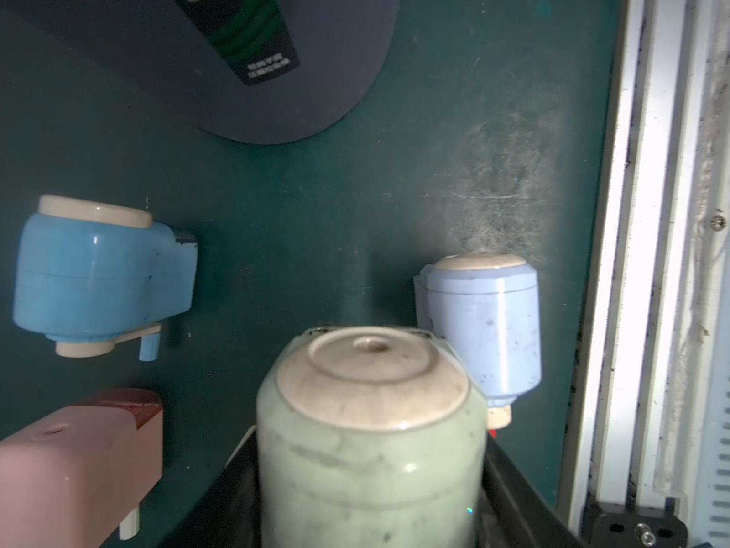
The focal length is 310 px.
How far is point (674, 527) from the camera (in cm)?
22.3
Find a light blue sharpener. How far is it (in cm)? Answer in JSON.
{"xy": [106, 267], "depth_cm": 16.0}
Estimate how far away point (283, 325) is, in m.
0.232
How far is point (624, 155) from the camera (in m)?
0.224
